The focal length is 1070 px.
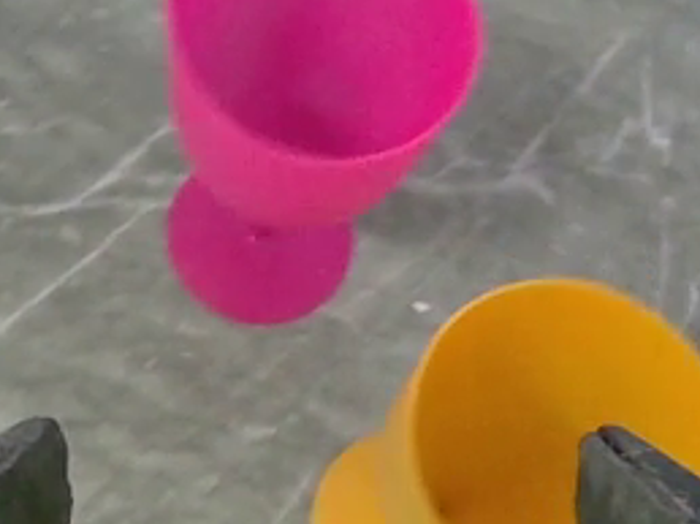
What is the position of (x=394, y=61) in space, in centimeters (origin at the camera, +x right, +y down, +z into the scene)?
(1.4, -6.1, 32.8)

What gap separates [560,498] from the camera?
1.072 ft

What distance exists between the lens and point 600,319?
27.3 cm

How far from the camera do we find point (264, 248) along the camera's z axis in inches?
16.90

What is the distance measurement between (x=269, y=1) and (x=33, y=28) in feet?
0.536

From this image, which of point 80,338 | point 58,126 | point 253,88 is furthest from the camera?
point 58,126

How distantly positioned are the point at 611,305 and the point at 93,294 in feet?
0.719

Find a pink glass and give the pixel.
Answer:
[307, 58]

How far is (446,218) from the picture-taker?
45.0cm

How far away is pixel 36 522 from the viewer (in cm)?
13.1

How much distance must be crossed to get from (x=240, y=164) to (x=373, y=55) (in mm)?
75

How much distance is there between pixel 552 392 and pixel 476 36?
0.102m

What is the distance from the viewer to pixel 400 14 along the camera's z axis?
12.47 inches

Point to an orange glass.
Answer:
[546, 433]

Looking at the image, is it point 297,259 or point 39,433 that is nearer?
point 39,433

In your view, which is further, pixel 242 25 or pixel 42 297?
pixel 42 297

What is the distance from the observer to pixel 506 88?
18.72 inches

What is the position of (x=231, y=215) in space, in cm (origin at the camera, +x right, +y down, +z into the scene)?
(-4.7, -1.8, 43.1)

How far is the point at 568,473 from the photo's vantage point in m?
0.323
